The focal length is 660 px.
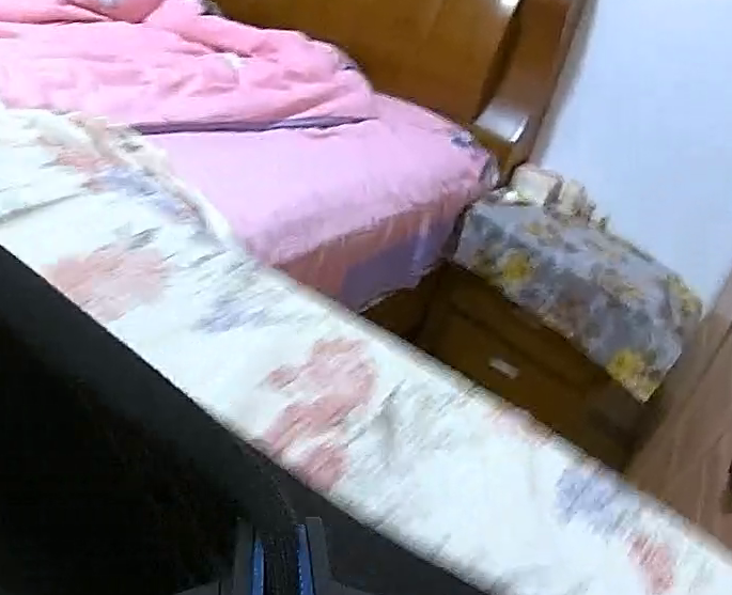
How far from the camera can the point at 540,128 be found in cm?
165.0

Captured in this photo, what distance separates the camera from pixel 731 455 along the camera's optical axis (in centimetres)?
74.8

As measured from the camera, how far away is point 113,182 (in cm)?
56.5

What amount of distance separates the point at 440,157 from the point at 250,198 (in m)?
0.553

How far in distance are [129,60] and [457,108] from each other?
78.9 centimetres

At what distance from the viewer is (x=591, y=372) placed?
1.405 meters

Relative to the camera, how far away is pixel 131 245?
48.0 cm

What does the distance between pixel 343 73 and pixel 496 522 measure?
4.099 feet

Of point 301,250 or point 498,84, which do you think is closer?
point 301,250

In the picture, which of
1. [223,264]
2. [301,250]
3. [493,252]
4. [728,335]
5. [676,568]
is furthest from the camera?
[493,252]

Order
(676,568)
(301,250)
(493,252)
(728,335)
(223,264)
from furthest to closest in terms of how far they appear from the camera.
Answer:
1. (493,252)
2. (728,335)
3. (301,250)
4. (223,264)
5. (676,568)

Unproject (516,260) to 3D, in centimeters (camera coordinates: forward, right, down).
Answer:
(138.3, 32.3, -8.4)

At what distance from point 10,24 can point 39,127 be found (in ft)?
2.224

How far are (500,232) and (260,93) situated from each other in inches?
22.61

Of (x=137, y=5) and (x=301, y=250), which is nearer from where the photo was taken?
(x=301, y=250)

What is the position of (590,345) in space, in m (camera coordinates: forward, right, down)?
(1.331, 0.476, 0.091)

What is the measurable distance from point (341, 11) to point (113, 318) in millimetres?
1468

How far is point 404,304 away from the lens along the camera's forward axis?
4.738 feet

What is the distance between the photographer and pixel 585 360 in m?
1.407

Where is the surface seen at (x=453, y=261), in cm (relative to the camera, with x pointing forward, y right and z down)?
(147.7, 19.8, -8.3)

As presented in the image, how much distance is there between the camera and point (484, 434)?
40.7cm

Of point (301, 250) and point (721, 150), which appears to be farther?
point (721, 150)

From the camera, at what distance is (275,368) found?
40.5cm
